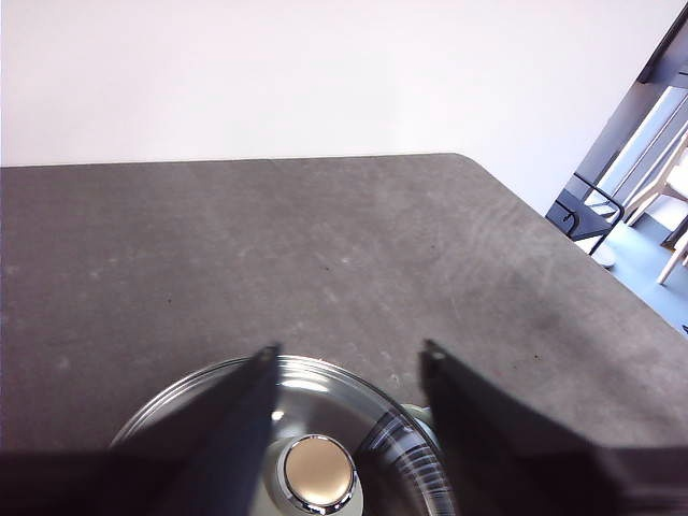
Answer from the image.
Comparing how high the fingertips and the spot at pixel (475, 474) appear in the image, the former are higher.
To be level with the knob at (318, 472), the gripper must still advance 3.8 inches.
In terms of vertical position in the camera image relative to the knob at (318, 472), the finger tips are further up.
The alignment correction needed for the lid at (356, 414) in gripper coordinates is 0.1 inches to the right and 7.3 inches down.
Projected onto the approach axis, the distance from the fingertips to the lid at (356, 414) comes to 8.3 inches.
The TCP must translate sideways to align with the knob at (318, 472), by 0.7 inches to the left.
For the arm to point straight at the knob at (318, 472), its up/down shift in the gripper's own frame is 5.2 inches down.
